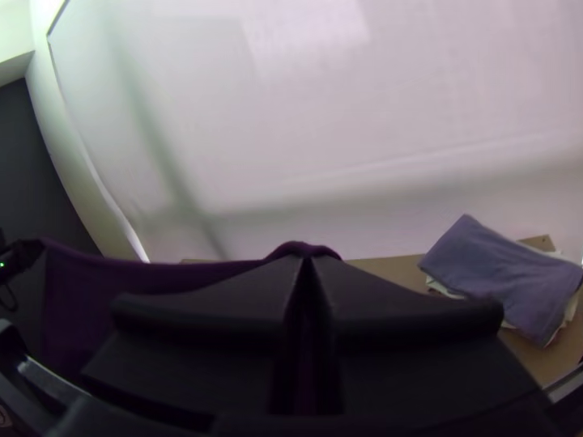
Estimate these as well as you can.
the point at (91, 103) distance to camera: 85.1 centimetres
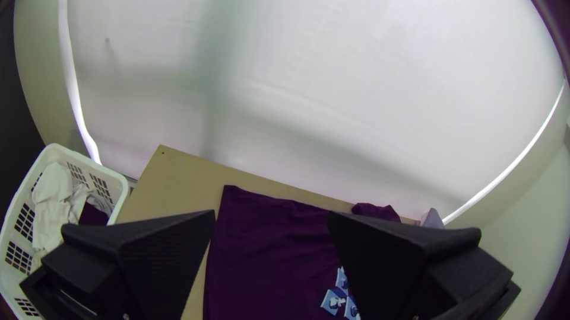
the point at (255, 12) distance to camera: 31.3 centimetres
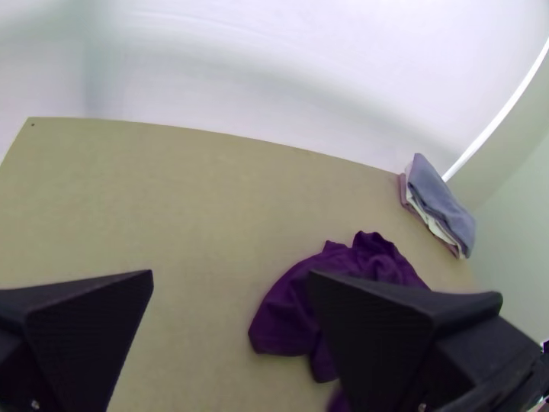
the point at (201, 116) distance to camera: 54.8 centimetres
